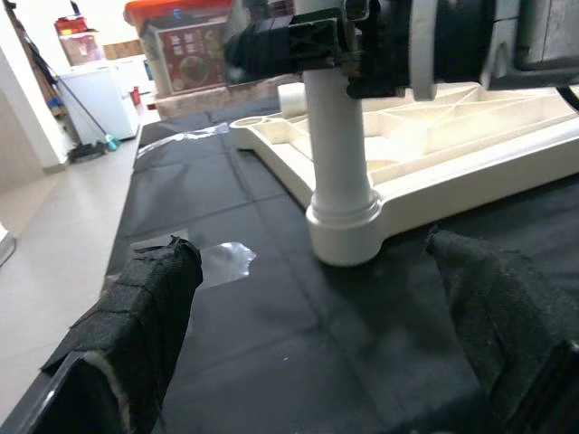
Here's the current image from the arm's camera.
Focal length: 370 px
Q: What's the range from the camera to the point at (478, 364)? In cm, please.
A: 7.9
Q: At what distance from the camera does the point at (309, 124) appear? In cm, please.
A: 23.2
Q: In this image, which is closer: the point at (163, 84) or the point at (323, 363)?
A: point at (323, 363)
Q: Need the farther of the point at (421, 97) and the point at (175, 326) from the camera.
A: point at (421, 97)
Q: Give me the range from the camera to the point at (448, 206). In cm, please.
A: 28.5
Q: So how far is the point at (163, 84) from the point at (421, 97)? In cm, please.
A: 110.2
Q: How far is it from the point at (309, 124) over to the point at (323, 363)? In cm, please.
A: 14.2
